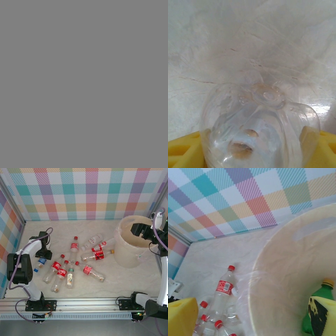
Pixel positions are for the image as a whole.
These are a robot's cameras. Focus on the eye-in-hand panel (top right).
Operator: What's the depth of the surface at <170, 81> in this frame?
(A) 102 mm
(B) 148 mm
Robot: B
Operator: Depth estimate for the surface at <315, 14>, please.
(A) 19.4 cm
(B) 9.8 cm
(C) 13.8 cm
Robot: B
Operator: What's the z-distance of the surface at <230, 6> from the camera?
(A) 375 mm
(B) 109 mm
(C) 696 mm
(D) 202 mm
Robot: B
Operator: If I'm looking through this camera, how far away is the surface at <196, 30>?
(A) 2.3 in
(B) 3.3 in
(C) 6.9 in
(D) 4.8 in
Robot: D
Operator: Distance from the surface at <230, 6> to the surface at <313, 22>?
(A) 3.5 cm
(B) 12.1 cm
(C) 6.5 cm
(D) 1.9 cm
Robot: C
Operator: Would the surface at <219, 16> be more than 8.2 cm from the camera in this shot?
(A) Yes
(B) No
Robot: A
